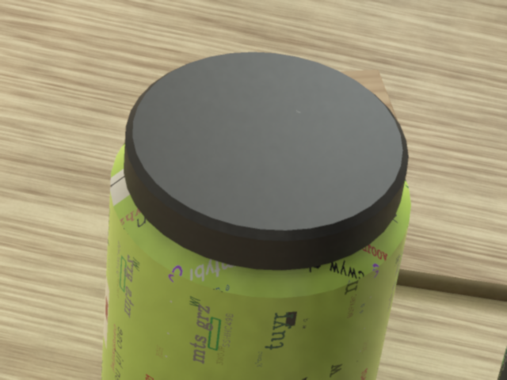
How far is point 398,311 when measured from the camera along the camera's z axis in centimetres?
59.4

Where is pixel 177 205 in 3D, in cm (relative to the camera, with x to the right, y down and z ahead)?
(-2.0, 0.4, 45.6)

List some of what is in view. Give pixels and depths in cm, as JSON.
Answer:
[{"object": "jar", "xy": [254, 225], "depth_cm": 45.2}]

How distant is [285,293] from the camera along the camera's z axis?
0.462 m

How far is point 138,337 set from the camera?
19.42 inches

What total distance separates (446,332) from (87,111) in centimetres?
16.6

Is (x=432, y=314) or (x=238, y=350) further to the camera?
(x=432, y=314)

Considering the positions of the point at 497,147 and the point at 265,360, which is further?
the point at 497,147

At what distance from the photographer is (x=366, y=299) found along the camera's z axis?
480 millimetres

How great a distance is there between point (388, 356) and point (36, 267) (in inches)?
4.90

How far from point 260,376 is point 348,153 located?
0.067 m

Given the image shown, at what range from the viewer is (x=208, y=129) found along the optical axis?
0.479 metres

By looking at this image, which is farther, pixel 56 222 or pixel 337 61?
pixel 337 61

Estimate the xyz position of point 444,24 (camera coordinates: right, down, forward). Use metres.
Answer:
(0.079, -0.069, 0.719)

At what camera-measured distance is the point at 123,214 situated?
1.568ft

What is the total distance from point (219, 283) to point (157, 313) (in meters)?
0.027

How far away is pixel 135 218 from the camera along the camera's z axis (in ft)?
1.557

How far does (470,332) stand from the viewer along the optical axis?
59.0 cm
